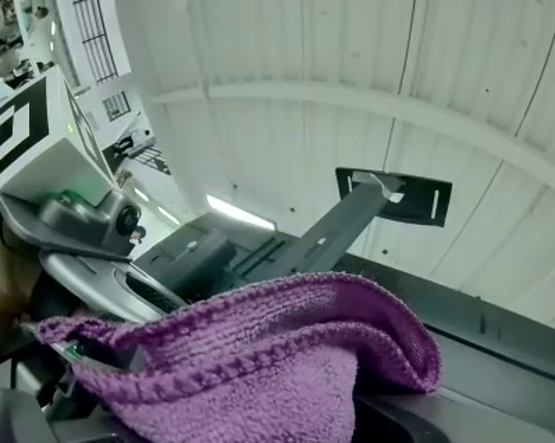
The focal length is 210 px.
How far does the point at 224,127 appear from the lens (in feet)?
8.052

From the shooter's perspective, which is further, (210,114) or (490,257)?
(210,114)

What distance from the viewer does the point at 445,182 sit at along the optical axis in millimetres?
310

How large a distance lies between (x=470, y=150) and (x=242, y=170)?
93.26 inches

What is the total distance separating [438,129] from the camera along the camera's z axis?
0.909m

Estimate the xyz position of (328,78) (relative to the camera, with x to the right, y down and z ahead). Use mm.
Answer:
(308, -1020, 1384)

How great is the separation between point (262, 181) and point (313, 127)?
1.049m

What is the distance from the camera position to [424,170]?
1230 millimetres

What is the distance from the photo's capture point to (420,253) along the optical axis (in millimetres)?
1550

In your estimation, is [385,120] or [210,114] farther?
[210,114]

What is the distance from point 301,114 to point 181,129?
2.151 meters

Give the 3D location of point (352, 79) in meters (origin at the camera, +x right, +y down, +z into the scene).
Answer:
(0.441, -0.966, 1.279)

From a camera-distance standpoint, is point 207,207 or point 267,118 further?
point 207,207

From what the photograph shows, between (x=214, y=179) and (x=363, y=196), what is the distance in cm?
327.9

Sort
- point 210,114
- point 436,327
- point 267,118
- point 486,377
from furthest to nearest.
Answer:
1. point 210,114
2. point 267,118
3. point 436,327
4. point 486,377

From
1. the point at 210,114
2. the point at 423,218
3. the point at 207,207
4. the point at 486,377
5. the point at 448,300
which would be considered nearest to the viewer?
the point at 486,377

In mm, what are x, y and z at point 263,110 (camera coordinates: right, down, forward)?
(-153, -1028, 1960)

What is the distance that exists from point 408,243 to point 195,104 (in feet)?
9.214

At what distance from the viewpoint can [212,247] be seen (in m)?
0.276

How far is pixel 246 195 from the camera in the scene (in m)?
3.025

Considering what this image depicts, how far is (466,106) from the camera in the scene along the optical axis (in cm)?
86.3

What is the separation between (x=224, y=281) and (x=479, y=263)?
1.850m

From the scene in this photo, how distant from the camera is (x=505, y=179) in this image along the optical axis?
0.833 metres
